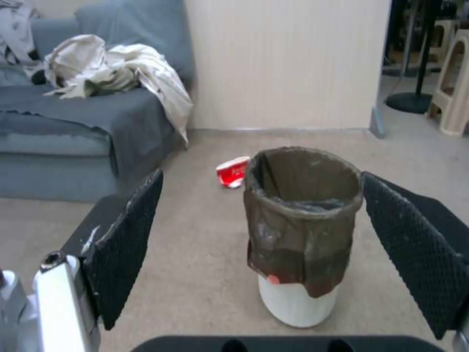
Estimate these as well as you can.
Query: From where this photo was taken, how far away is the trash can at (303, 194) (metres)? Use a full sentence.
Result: The trash can at (303, 194) appears at a camera distance of 0.639 m.
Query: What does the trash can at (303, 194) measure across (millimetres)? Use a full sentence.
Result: Side to side, the width of the trash can at (303, 194) is about 201 mm.
